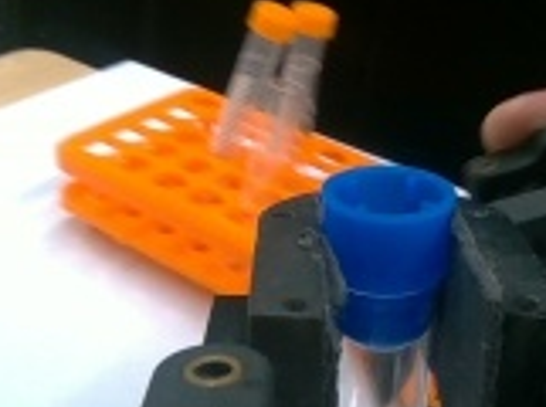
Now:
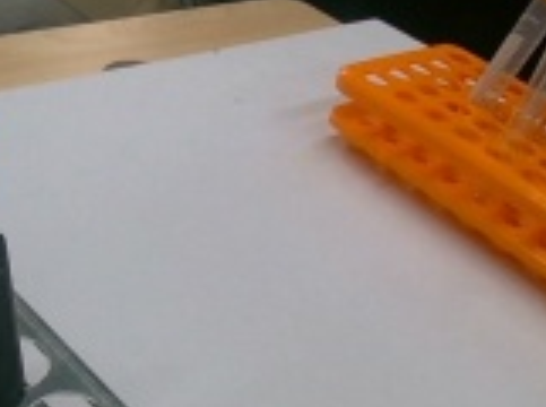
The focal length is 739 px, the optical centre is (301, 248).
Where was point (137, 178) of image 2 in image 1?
out of view
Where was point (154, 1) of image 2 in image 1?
out of view
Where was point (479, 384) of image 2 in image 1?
out of view
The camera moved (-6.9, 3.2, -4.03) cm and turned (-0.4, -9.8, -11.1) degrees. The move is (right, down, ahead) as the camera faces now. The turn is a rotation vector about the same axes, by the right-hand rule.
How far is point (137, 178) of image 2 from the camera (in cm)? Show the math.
In image 1: out of view, so can't triangulate
Depth by eye ≈ 38.0 cm
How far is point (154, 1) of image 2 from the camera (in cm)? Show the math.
In image 1: out of view, so can't triangulate
Depth by eye ≈ 184.1 cm
